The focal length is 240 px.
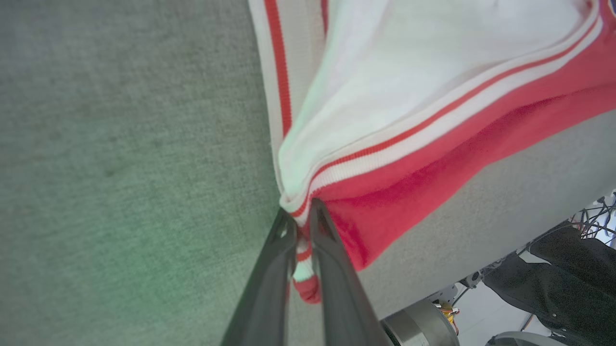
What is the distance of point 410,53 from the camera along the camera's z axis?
9.0 cm

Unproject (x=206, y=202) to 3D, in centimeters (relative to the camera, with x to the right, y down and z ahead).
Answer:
(-3.9, 1.4, 9.3)

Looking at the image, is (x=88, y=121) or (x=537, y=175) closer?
(x=88, y=121)

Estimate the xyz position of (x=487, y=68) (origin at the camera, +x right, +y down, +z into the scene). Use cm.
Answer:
(8.5, -4.6, 10.8)

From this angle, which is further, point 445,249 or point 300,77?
point 445,249

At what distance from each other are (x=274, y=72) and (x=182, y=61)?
30mm

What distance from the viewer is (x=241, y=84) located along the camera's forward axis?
0.082 metres

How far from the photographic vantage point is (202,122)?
3.26 inches

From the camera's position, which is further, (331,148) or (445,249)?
(445,249)

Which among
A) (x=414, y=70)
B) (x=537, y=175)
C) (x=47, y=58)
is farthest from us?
(x=537, y=175)

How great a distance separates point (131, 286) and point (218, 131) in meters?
0.078

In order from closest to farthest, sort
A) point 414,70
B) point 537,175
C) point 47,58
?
point 47,58, point 414,70, point 537,175

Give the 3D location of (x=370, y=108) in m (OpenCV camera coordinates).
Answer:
(0.026, -0.024, 0.095)

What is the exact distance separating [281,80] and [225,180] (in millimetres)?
44

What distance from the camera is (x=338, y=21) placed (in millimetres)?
74

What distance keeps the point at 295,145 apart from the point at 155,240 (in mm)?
67

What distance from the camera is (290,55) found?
77 mm

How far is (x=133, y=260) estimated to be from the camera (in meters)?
0.093

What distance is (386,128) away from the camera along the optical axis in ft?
0.339

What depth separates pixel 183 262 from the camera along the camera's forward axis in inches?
3.92

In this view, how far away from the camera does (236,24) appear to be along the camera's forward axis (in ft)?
0.250

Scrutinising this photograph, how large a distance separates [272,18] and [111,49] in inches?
1.97

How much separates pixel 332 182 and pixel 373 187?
0.022m
